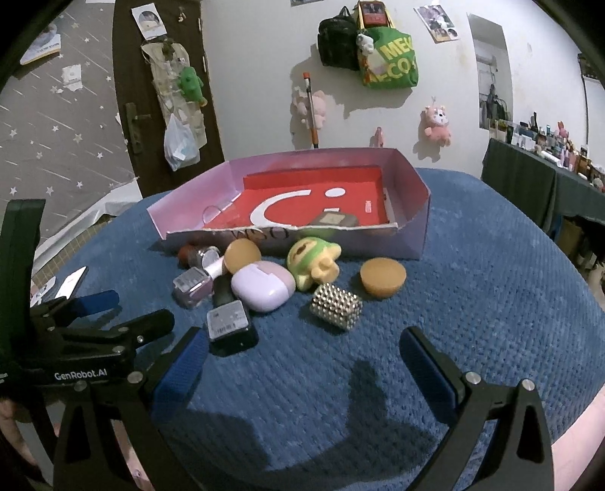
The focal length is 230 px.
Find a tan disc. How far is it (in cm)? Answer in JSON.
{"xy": [383, 275], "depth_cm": 17.5}
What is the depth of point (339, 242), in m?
0.21
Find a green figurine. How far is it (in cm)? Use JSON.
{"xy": [190, 84], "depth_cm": 86.1}
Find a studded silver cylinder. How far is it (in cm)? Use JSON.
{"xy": [337, 306], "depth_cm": 15.0}
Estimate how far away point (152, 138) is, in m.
0.83
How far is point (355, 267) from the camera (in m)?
0.21
